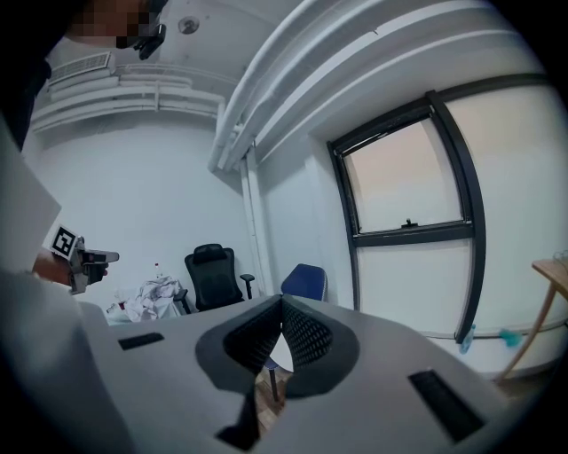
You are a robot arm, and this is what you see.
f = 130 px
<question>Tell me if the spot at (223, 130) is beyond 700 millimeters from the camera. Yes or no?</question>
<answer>Yes</answer>
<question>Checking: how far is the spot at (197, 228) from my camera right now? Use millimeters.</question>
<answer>It's about 1322 millimeters away.</answer>
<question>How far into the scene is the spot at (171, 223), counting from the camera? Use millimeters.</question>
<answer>I'd estimate 1165 millimeters.</answer>
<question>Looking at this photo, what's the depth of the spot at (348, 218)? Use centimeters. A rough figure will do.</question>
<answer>Roughly 102 centimeters from the viewpoint.</answer>
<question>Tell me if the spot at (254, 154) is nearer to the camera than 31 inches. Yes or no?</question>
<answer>No</answer>
